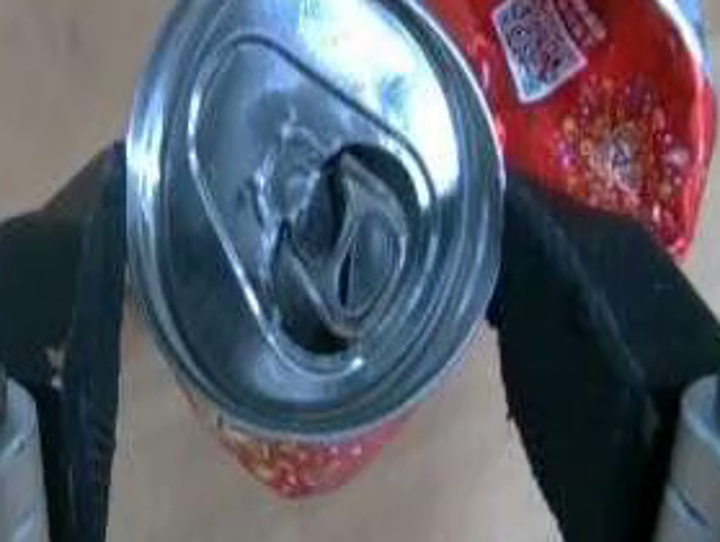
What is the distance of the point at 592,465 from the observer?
0.369 ft

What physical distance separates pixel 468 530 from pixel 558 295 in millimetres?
96

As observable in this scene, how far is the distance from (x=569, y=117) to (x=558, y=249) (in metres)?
0.044

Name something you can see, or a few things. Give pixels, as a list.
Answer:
- crushed red can [388, 200]

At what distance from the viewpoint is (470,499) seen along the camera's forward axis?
0.206m

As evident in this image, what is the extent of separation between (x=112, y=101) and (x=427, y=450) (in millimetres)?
107

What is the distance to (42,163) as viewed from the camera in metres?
0.210

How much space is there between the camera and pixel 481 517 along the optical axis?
0.205m

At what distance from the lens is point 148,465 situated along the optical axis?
19.3 centimetres

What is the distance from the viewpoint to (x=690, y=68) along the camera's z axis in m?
0.149

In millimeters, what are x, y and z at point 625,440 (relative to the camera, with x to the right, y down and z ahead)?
(31, 15, 106)

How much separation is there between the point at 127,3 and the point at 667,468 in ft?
0.578

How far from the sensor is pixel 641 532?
0.358ft

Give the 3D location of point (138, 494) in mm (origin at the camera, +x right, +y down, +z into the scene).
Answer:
(-52, 39, 191)

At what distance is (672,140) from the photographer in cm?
15.3
